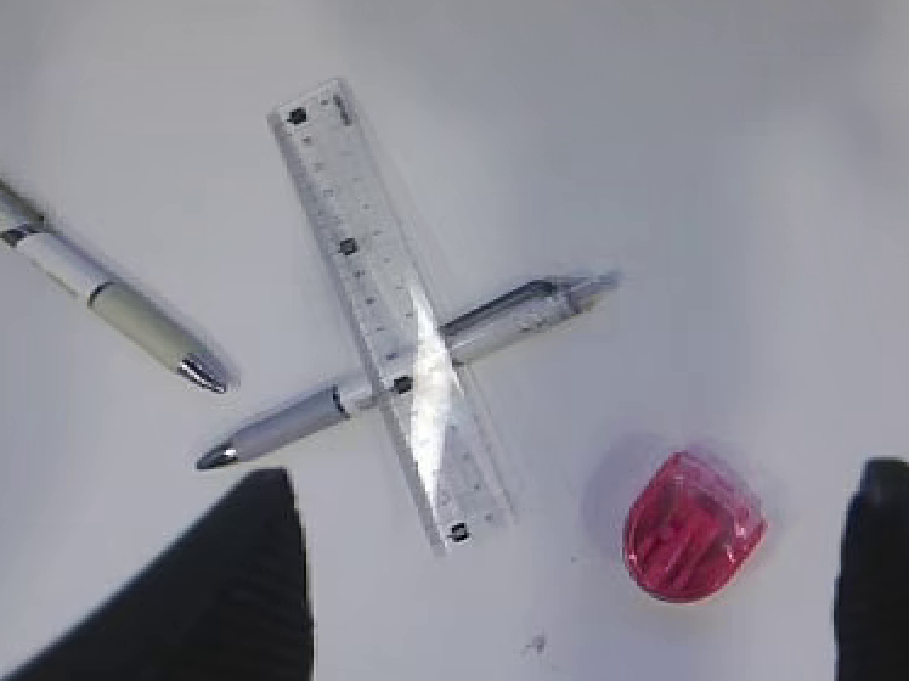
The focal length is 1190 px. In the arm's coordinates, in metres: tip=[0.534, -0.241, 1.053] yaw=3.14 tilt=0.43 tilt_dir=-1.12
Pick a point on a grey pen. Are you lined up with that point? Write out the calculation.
Grey pen: at (540, 305)
Going straight down, the gripper lands at: (711, 296)
Error right in the image ≈ -0.054 m
Error up in the image ≈ -0.003 m
Image right, in the arm's axes = (cos(yaw), sin(yaw)) = (cos(3.14), sin(3.14)) = (-1.000, 0.002)
Image up, in the arm's axes = (-sin(yaw), cos(yaw)) = (-0.002, -1.000)
Move = error right * image right + error up * image up = -0.054 * (-1.000, 0.002) + (-0.003) * (-0.002, -1.000) = (0.054, 0.003) m
Goal = tip + move = (0.534, -0.241) + (0.054, 0.003) = (0.588, -0.238) m
Distance to move = sqrt(0.054^2 + 0.003^2) = 0.054 m
Lined up (within 0.02 m)? 0.054 >= 0.02, so no
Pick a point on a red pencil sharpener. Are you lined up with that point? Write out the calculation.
Red pencil sharpener: at (693, 526)
Going straight down, the gripper lands at: (711, 296)
Error right in the image ≈ -0.004 m
Error up in the image ≈ -0.069 m
Image right, in the arm's axes = (cos(yaw), sin(yaw)) = (cos(3.14), sin(3.14)) = (-1.000, 0.002)
Image up, in the arm's axes = (-sin(yaw), cos(yaw)) = (-0.002, -1.000)
Move = error right * image right + error up * image up = -0.004 * (-1.000, 0.002) + (-0.069) * (-0.002, -1.000) = (0.004, 0.069) m
Goal = tip + move = (0.534, -0.241) + (0.004, 0.069) = (0.538, -0.172) m
Distance to move = sqrt(0.004^2 + 0.069^2) = 0.069 m
Lined up (within 0.02 m)? 0.069 >= 0.02, so no
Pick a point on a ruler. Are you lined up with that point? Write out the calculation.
Ruler: at (433, 421)
Going straight down, the gripper lands at: (711, 296)
Error right in the image ≈ -0.090 m
Error up in the image ≈ -0.042 m
Image right, in the arm's axes = (cos(yaw), sin(yaw)) = (cos(3.14), sin(3.14)) = (-1.000, 0.002)
Image up, in the arm's axes = (-sin(yaw), cos(yaw)) = (-0.002, -1.000)
Move = error right * image right + error up * image up = -0.090 * (-1.000, 0.002) + (-0.042) * (-0.002, -1.000) = (0.090, 0.042) m
Goal = tip + move = (0.534, -0.241) + (0.090, 0.042) = (0.624, -0.199) m
Distance to move = sqrt(0.090^2 + 0.042^2) = 0.099 m
Lined up (within 0.02 m)? 0.099 >= 0.02, so no
